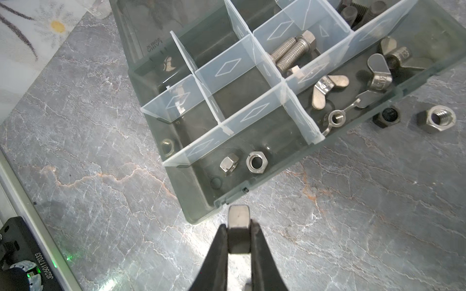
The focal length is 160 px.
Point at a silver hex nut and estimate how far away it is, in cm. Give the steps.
Position in the image: (228, 164)
Endpoints: (222, 171), (236, 155)
Size in pixels = √((236 − 222)² + (171 − 155)²) = 21 px
True size ≈ 2.4 cm
Depth = focal length × true size ÷ size in pixels = 160 × 2.4 ÷ 21 = 18.3 cm
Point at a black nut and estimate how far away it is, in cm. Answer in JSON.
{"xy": [386, 118], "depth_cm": 17.8}
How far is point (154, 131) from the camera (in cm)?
19.2
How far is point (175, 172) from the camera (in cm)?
18.3
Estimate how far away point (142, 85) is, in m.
0.221
